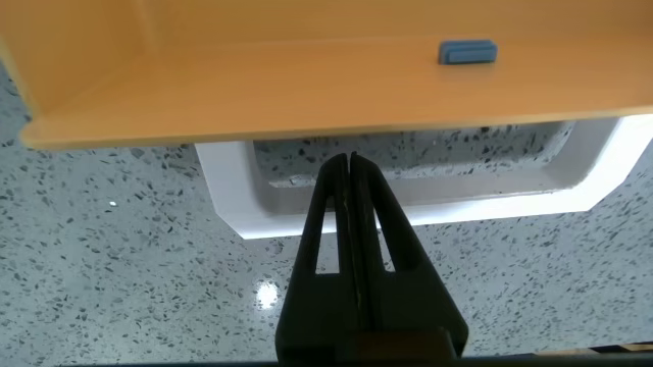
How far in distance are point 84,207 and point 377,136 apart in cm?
12.8

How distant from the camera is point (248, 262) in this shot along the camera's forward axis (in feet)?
0.540

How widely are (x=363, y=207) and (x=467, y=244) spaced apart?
0.106 metres

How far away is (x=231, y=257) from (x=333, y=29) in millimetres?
113

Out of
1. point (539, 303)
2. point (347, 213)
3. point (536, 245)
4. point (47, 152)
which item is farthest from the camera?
point (539, 303)

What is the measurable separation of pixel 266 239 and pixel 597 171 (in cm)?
13.5

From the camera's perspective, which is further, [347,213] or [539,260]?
[539,260]

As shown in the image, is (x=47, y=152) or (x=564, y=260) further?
(x=564, y=260)

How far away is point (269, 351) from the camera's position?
0.206 meters

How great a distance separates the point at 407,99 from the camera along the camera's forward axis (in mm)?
75

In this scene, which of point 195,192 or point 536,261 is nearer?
point 195,192

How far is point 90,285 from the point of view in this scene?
0.535 ft

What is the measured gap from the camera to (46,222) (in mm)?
142

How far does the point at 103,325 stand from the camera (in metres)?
0.179

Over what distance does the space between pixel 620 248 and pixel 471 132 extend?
132 mm

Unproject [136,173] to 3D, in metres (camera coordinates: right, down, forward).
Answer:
(-0.075, -0.004, 0.134)

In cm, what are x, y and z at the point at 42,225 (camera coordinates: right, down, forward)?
(-12.1, 1.9, 14.2)

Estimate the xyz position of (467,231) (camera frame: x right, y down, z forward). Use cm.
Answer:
(7.6, 2.5, 16.8)

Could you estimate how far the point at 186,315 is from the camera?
0.593 feet

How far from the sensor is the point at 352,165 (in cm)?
11.3

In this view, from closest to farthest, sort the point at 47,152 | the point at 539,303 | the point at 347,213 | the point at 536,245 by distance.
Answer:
the point at 347,213 < the point at 47,152 < the point at 536,245 < the point at 539,303

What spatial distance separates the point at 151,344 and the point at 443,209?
0.180 metres

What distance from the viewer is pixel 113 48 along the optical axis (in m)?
0.087
